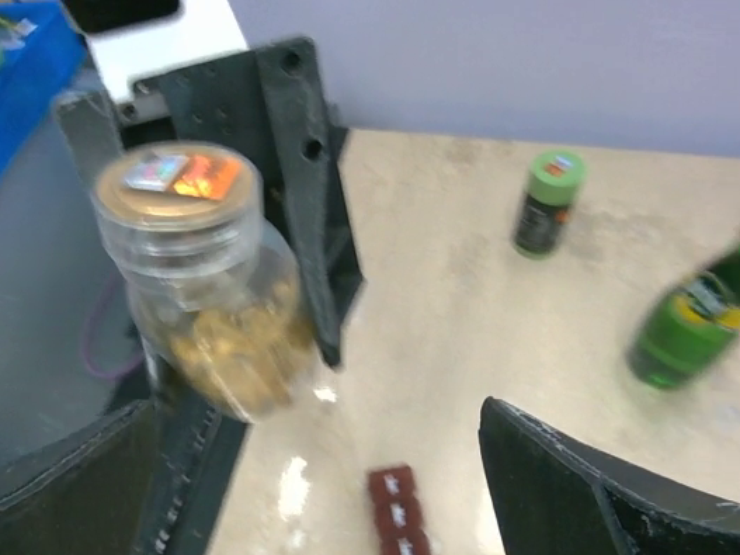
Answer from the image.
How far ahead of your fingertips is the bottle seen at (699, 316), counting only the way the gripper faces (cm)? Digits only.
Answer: 20.3
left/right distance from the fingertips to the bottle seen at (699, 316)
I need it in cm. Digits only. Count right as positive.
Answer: 29.0
